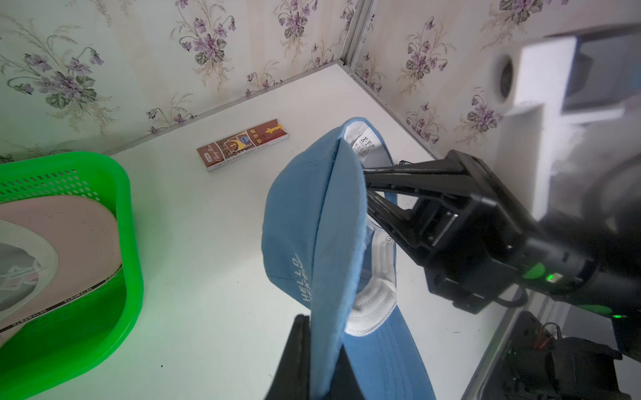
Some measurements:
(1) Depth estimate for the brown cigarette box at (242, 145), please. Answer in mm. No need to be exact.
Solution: 476 mm
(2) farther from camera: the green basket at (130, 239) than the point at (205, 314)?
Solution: no
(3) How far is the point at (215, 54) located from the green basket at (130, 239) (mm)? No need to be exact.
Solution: 373 mm
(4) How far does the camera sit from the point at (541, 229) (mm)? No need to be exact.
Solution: 120 mm
